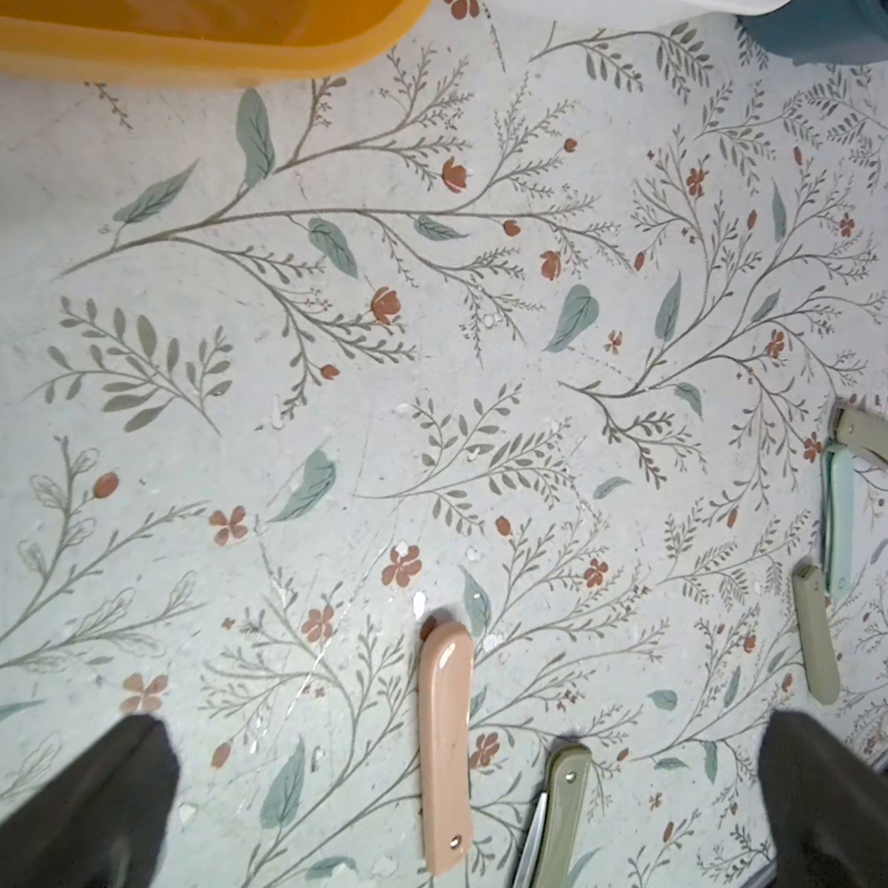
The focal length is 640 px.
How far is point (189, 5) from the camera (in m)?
0.185
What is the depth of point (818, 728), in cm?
8.5
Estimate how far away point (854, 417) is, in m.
0.408
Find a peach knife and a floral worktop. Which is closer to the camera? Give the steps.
Peach knife: pixel (445, 759), depth ≈ 26.2 cm
Floral worktop: pixel (9, 375), depth ≈ 17.4 cm
Depths: 17.4 < 26.2
Closer to the camera: floral worktop
